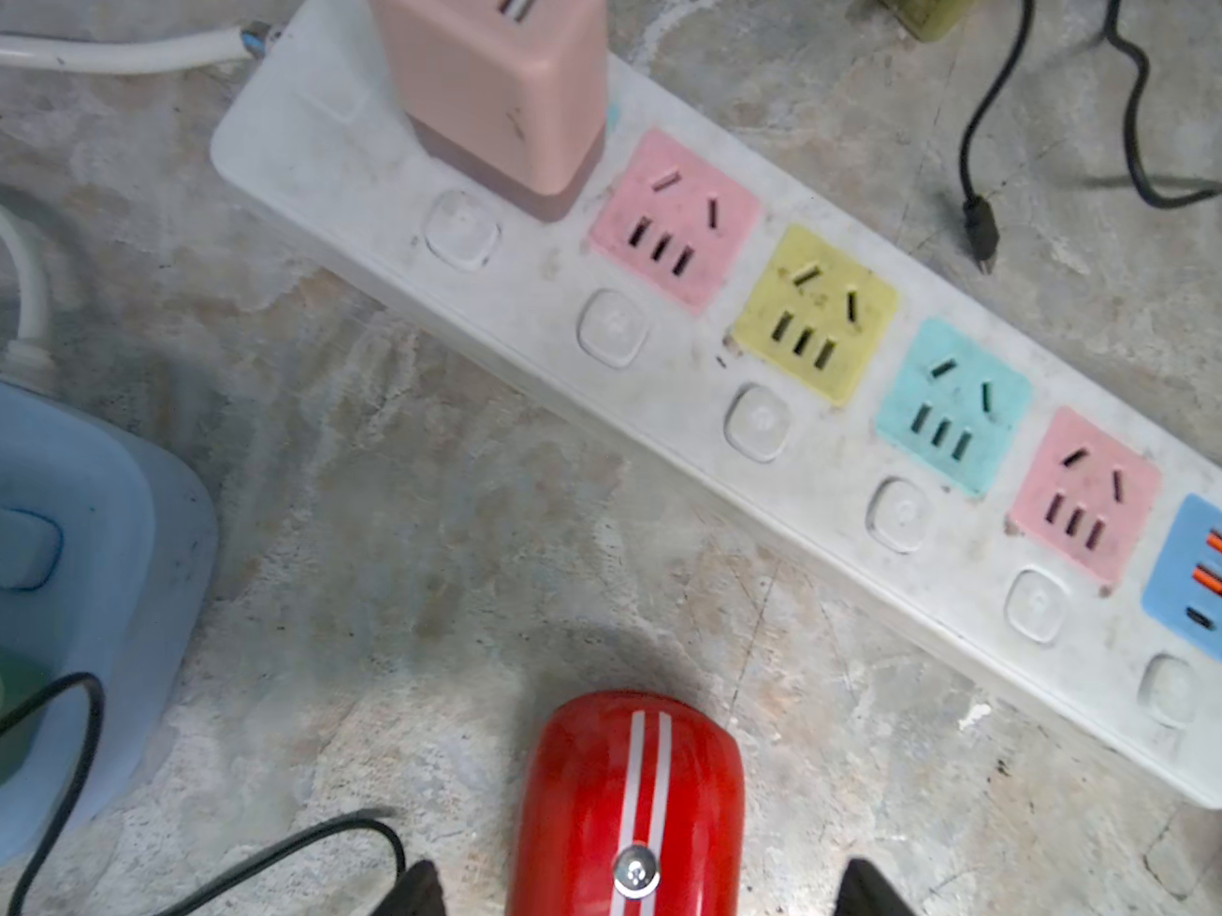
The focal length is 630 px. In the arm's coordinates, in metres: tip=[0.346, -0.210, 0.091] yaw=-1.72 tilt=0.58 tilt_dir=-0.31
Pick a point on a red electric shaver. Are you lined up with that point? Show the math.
Red electric shaver: at (629, 856)
Going straight down, the gripper lands at: (617, 782)
Error right in the image ≈ 0.003 m
Error up in the image ≈ -0.015 m
Image right, in the arm's axes = (cos(yaw), sin(yaw)) = (cos(-1.72), sin(-1.72)) = (-0.149, -0.989)
Image up, in the arm's axes = (-sin(yaw), cos(yaw)) = (0.989, -0.149)
Move = error right * image right + error up * image up = 0.003 * (-0.149, -0.989) + (-0.015) * (0.989, -0.149) = (-0.015, -0.001) m
Target = tip + move = (0.346, -0.210) + (-0.015, -0.001) = (0.331, -0.211) m
Length of the move = sqrt((-0.015)^2 + (-0.001)^2) = 0.015 m
Lined up (within 0.02 m)? 0.015 < 0.02, so yes
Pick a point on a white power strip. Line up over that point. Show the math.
White power strip: at (724, 497)
Going straight down, the gripper lands at: (617, 782)
Error right in the image ≈ 0.027 m
Error up in the image ≈ 0.063 m
Image right, in the arm's axes = (cos(yaw), sin(yaw)) = (cos(-1.72), sin(-1.72)) = (-0.149, -0.989)
Image up, in the arm's axes = (-sin(yaw), cos(yaw)) = (0.989, -0.149)
Move = error right * image right + error up * image up = 0.027 * (-0.149, -0.989) + 0.063 * (0.989, -0.149) = (0.058, -0.036) m
Target = tip + move = (0.346, -0.210) + (0.058, -0.036) = (0.404, -0.246) m
Length of the move = sqrt(0.058^2 + (-0.036)^2) = 0.068 m
Lined up already (within 0.02 m)? 0.068 >= 0.02, so no
